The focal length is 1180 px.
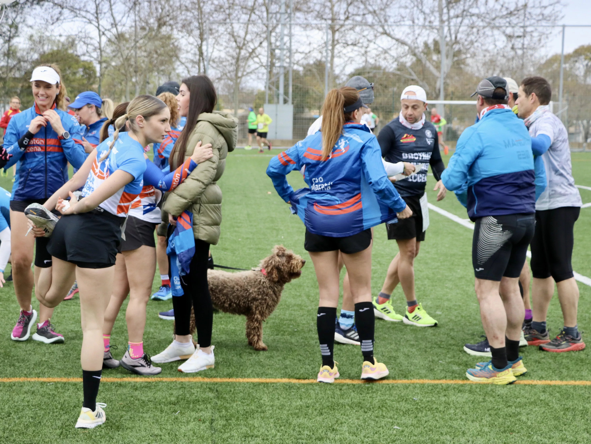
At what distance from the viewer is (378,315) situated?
437 inches

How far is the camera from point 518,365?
834cm

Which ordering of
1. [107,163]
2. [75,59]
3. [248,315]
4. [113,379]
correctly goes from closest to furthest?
[107,163] → [113,379] → [248,315] → [75,59]

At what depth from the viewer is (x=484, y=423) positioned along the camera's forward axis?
22.3 feet

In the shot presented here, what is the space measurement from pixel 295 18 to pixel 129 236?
207ft

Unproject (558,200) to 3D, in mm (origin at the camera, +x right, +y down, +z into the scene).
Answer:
(2011, -166, 9052)

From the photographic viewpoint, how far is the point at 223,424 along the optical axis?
264 inches

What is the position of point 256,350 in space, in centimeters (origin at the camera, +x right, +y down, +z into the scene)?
(-31, 102, 931)

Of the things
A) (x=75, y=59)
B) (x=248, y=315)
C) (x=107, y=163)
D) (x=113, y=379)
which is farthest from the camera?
(x=75, y=59)

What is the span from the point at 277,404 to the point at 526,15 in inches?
2447

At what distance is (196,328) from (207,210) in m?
1.17

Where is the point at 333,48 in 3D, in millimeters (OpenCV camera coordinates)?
(1892, -8740, 59451)

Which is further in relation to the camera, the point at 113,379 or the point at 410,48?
the point at 410,48

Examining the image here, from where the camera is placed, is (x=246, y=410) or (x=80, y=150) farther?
(x=80, y=150)

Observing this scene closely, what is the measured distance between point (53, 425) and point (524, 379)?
3331 millimetres

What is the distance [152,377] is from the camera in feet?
26.6

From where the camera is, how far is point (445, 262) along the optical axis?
1543 centimetres

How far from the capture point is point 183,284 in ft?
27.1

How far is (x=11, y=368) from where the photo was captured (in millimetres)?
8230

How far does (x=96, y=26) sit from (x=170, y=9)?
16.3 feet

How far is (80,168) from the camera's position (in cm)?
743

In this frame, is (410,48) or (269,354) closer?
(269,354)

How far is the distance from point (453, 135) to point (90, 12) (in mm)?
18084
